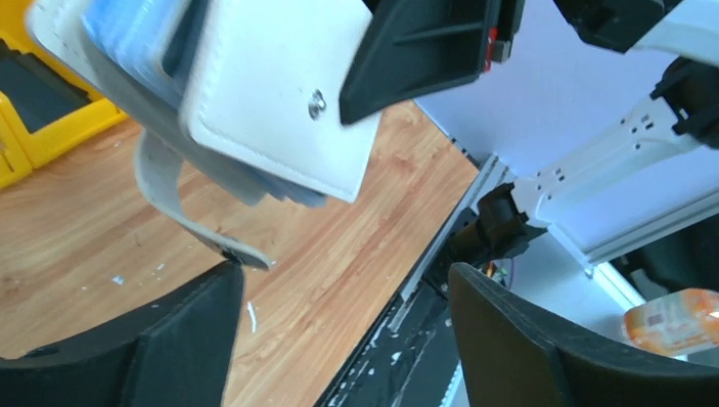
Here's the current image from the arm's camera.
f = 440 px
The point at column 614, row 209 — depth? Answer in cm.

The point at column 614, row 209 is at a depth of 85.6 cm.

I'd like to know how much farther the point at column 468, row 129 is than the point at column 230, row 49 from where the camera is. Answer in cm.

From the viewpoint, the point at column 468, row 129 is farther than the point at column 230, row 49 by approximately 83.9 cm.

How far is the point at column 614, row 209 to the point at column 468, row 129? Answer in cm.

As the crow flies, the point at column 614, row 209 to the point at column 468, row 129 is 31.6 cm.

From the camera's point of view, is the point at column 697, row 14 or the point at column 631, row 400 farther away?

Comparing how far the point at column 631, row 400 and the point at column 697, row 14 are from the camera, the farther is the point at column 697, row 14.

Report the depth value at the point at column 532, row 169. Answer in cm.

Measured from the camera, the point at column 532, row 169 is 91.5 cm away.

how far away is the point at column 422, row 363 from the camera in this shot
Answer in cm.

The point at column 422, row 363 has a depth from the camera of 55.1 cm.

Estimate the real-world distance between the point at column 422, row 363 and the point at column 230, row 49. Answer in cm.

The 3D distance between the point at column 422, row 363 and the point at column 230, row 49 comes to 52.4 cm.

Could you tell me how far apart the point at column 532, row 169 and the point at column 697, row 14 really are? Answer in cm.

A string stretched from the point at column 532, row 169 to the point at column 697, row 14 would measure 62.5 cm.

